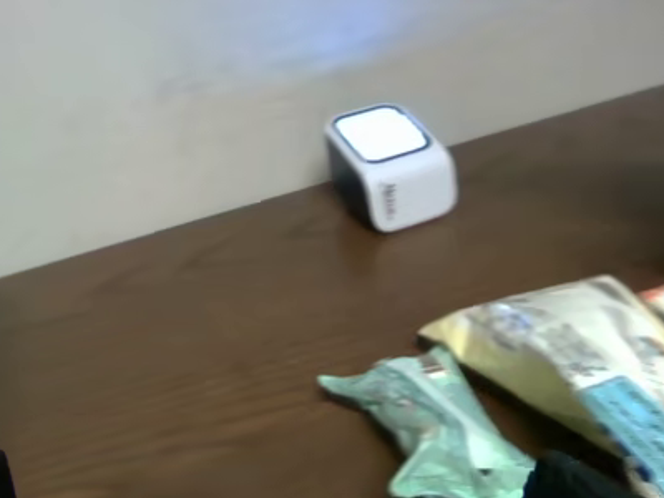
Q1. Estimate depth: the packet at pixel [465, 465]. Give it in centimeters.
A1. 25.2

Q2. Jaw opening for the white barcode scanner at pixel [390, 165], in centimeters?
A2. 11.5

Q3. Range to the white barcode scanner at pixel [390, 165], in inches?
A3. 18.8

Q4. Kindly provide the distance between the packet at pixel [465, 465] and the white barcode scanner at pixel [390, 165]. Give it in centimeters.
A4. 29.7

